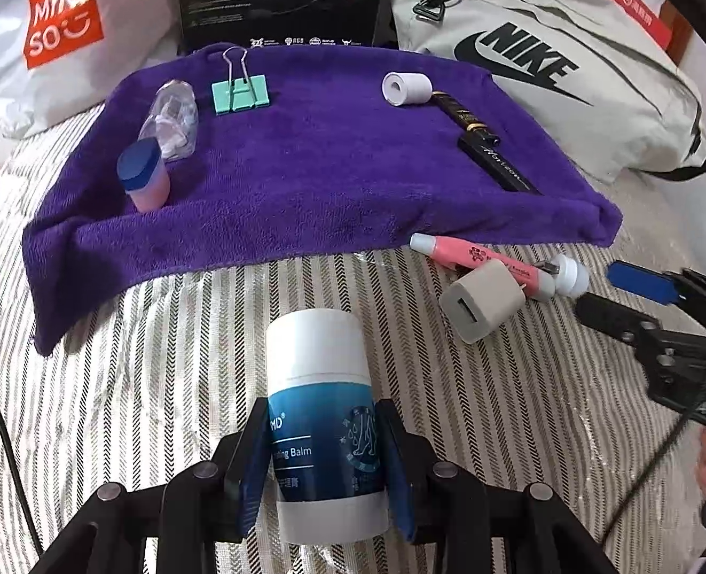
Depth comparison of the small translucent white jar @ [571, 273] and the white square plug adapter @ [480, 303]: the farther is the small translucent white jar.
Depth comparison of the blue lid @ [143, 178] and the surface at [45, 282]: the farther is the blue lid @ [143, 178].
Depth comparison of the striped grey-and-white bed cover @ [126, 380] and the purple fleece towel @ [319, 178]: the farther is the purple fleece towel.
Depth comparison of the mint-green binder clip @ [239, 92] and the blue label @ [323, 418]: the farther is the mint-green binder clip.
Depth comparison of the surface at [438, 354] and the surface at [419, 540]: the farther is the surface at [438, 354].
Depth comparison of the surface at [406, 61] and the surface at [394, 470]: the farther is the surface at [406, 61].
